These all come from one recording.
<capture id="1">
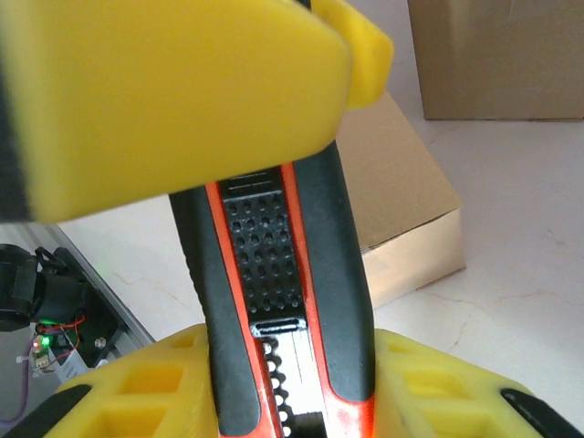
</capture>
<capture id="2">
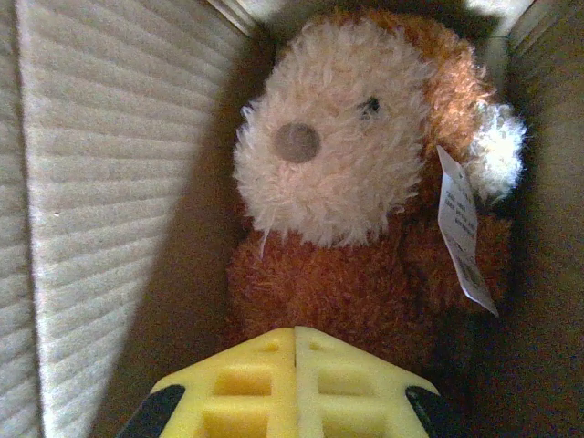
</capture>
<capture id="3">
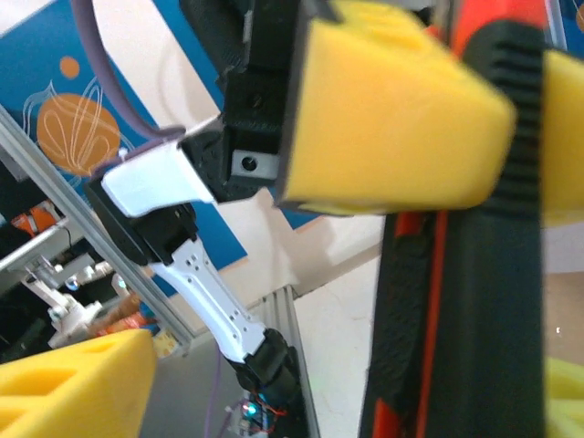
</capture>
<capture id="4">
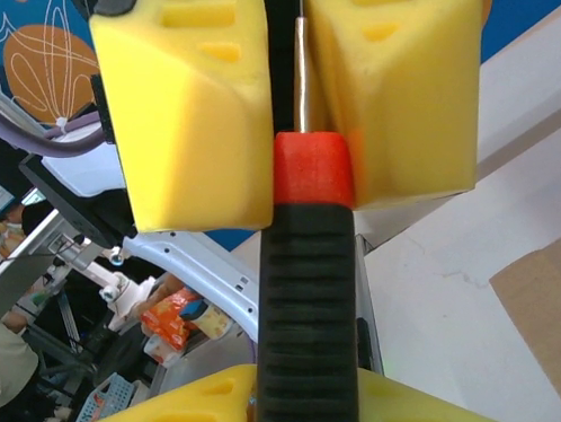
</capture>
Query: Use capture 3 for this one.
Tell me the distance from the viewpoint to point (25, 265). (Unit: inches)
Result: 33.0
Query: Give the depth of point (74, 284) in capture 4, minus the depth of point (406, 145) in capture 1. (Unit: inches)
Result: 128.9
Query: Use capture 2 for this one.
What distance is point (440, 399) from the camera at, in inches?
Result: 2.4
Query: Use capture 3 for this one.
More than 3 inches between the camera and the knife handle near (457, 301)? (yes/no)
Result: no
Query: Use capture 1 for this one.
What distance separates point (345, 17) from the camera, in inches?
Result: 3.3
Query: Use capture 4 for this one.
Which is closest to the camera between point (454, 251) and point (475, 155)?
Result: point (475, 155)
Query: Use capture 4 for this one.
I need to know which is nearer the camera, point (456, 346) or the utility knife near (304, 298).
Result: utility knife near (304, 298)
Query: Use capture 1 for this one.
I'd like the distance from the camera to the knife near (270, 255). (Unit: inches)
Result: 2.9
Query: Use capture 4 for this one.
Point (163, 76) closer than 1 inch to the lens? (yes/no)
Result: no
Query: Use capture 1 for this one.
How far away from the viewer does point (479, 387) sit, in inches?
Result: 2.5
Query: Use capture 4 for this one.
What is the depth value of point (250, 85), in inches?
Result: 1.9
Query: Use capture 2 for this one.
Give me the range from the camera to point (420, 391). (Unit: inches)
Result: 2.5
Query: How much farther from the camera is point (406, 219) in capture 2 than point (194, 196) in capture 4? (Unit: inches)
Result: 3.0
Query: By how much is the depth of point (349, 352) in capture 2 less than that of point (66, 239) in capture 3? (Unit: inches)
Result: 31.2
